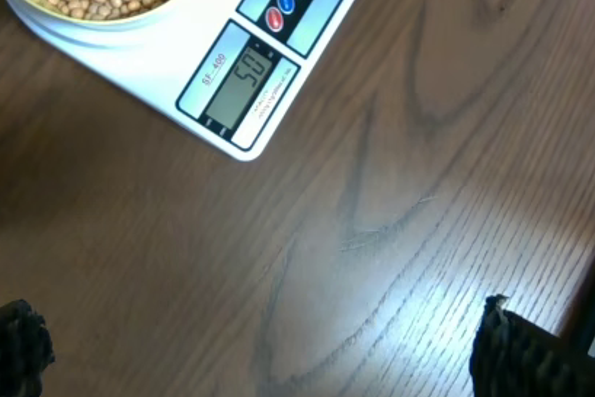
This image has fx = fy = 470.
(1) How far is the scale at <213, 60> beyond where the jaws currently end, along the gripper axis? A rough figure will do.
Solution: Roughly 0.23 m ahead of the tips.
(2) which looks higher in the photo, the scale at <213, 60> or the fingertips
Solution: The scale at <213, 60> is higher in the photo.
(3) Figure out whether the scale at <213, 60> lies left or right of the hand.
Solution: For the scale at <213, 60>, it's left.
